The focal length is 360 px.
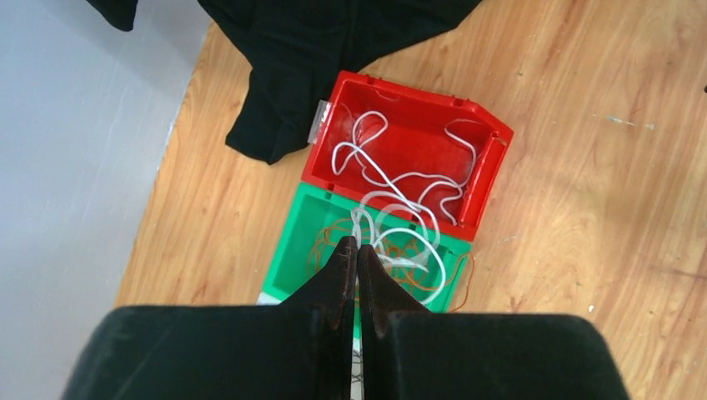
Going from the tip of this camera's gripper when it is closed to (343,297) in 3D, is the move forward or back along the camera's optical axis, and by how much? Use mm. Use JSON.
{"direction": "back", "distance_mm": 63}

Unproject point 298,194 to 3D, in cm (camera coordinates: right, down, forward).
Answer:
(-6.3, -0.9, 36.6)

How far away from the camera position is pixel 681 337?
1.092ft

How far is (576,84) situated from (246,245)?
0.425 m

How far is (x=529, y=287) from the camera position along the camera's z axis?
372 millimetres

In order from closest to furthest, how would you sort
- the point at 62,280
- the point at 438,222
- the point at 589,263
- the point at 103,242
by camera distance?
the point at 438,222 → the point at 589,263 → the point at 62,280 → the point at 103,242

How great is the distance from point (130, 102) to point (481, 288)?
0.474 metres

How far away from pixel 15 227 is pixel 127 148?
0.144 meters

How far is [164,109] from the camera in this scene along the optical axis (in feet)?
1.615

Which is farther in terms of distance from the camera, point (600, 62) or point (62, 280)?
point (62, 280)

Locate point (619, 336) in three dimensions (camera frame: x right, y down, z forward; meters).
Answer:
(0.252, 0.129, 0.346)

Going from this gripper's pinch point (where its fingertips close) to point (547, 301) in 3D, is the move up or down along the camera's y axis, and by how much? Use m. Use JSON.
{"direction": "down", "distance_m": 0.081}

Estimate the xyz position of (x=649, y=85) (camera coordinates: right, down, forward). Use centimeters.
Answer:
(28.8, -11.8, 35.3)

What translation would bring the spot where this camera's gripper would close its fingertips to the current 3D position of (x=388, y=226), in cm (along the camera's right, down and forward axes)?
(2.8, 0.3, 20.4)

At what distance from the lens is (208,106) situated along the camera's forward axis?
1.636ft

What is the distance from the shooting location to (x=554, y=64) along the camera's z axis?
0.379 metres

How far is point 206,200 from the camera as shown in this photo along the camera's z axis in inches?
19.28

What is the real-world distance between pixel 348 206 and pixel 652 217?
0.970 ft

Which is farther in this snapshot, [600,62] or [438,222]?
[600,62]

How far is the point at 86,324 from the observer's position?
492 mm

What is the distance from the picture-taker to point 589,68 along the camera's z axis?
0.369 metres

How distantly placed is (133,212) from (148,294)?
0.118 m

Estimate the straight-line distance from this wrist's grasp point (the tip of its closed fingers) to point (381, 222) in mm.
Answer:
194

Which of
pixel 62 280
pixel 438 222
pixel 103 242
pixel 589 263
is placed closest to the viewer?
pixel 438 222

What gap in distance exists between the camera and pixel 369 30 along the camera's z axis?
425mm

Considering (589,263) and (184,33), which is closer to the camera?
(589,263)

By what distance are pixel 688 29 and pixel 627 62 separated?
5.7 cm
